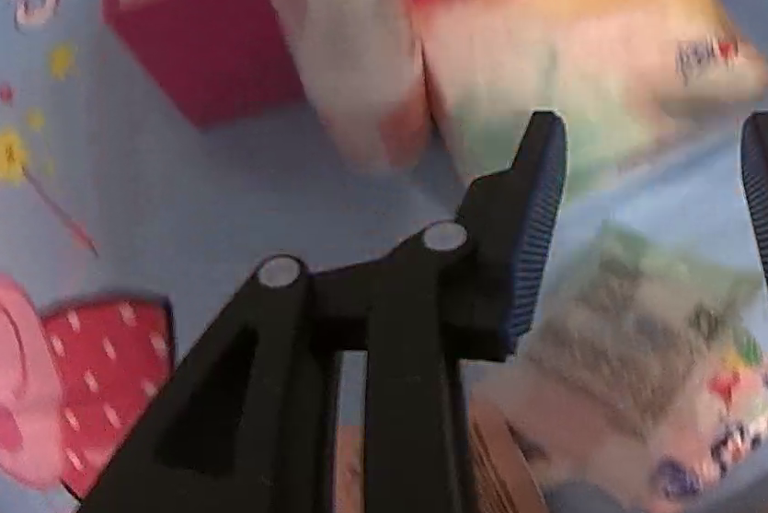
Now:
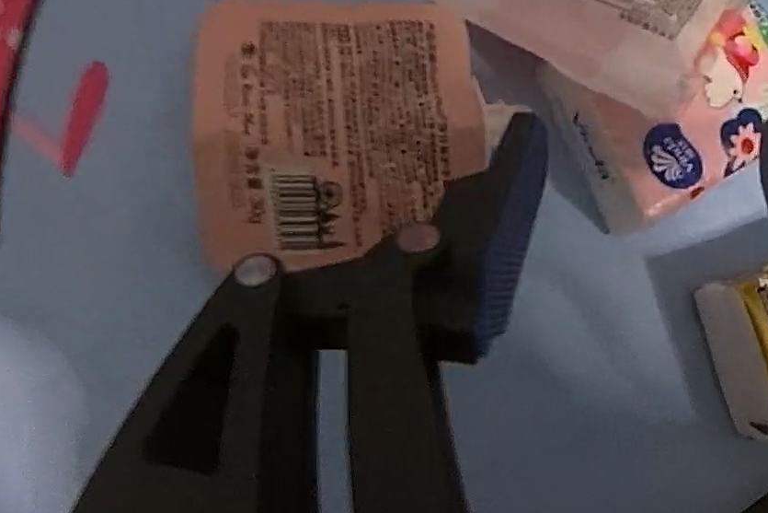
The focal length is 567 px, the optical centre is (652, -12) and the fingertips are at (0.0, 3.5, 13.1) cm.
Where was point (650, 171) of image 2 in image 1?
[657, 496]
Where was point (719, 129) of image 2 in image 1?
[709, 449]
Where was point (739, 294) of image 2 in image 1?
out of view
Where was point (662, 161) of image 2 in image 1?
[666, 483]
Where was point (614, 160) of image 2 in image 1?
[628, 494]
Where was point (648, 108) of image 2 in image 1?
[646, 460]
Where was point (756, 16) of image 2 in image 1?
[737, 343]
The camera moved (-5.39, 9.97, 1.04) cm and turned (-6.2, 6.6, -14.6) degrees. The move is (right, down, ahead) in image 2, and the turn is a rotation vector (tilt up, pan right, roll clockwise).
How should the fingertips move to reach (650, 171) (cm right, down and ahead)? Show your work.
Match in image 1: (657, 496)
Lens distortion: too large to triangulate
Estimated depth: about 13.2 cm
Right of the camera = (x - centre x) * depth / focal length = (650 - 652) * 13.2 / 567 = 0.0 cm
Down from the camera = (y - centre y) * depth / focal length = (171 - (-12)) * 13.2 / 567 = 4.3 cm
Offset = (right, down, depth) - fingertips = (0.0, 4.3, 13.2) - (0.0, 3.5, 13.1) = (0.0, 0.8, 0.1) cm
Between the fingers? yes
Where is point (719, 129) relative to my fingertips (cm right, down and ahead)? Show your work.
Match in image 1: (709, 449)
Lens distortion: too large to triangulate
Estimated depth: about 14.8 cm
Right of the camera = (x - centre x) * depth / focal length = (719 - 652) * 14.8 / 567 = 1.7 cm
Down from the camera = (y - centre y) * depth / focal length = (129 - (-12)) * 14.8 / 567 = 3.7 cm
Offset = (right, down, depth) - fingertips = (1.7, 3.7, 14.8) - (0.0, 3.5, 13.1) = (1.7, 0.2, 1.7) cm
Between the fingers? no
